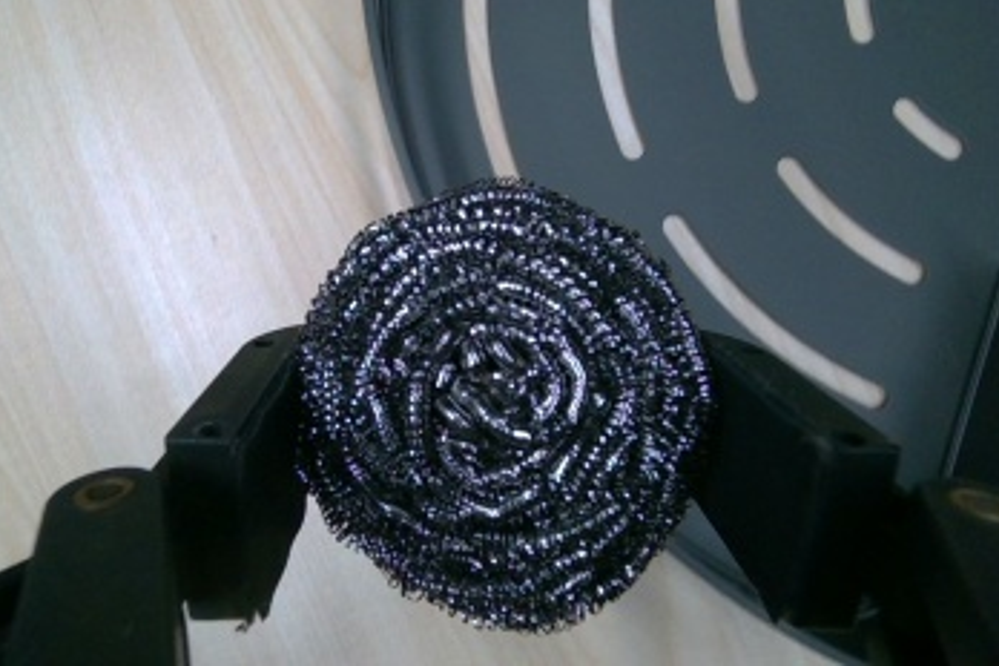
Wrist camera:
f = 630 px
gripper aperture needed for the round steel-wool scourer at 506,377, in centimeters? I'd say 5.4 cm.
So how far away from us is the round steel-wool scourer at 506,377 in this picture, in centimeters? The round steel-wool scourer at 506,377 sits about 7.8 cm away.
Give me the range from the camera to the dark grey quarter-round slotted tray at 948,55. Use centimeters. It's roughly 19.5 cm from the lens.
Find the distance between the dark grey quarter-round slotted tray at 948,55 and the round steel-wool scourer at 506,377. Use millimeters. The distance is about 212 mm.
